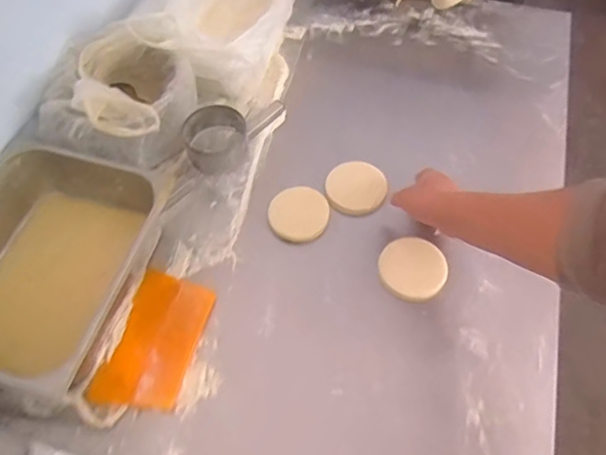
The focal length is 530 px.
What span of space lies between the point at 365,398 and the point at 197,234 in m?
0.347

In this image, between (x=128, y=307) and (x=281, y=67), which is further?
(x=281, y=67)

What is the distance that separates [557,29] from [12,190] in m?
1.019

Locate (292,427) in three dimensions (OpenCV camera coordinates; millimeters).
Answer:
(-13, 250, 664)

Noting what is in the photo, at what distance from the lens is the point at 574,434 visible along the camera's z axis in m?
1.440

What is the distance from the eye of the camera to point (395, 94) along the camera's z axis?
0.977 m

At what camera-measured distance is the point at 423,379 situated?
68.9 cm

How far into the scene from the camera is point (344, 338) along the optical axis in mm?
708

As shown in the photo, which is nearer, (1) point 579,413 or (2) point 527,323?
(2) point 527,323

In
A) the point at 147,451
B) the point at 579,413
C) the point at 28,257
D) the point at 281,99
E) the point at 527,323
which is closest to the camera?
the point at 147,451

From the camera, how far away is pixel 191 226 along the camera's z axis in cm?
82.3

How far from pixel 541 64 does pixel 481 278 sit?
1.584 feet

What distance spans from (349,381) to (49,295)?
0.489 metres

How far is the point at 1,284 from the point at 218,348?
0.344m

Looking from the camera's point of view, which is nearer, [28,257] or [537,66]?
[28,257]

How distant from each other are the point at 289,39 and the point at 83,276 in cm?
58.4

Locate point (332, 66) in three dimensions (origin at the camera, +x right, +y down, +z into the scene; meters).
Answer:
(0.056, -0.304, 1.003)

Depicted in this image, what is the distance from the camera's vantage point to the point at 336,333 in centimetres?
71.1

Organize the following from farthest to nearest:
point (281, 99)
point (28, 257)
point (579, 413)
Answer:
point (579, 413) > point (281, 99) > point (28, 257)

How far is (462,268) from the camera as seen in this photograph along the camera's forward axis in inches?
30.36

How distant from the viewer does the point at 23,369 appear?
2.520 ft

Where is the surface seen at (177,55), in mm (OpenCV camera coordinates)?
(-200, -273, 842)

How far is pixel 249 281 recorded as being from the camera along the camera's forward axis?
769 millimetres
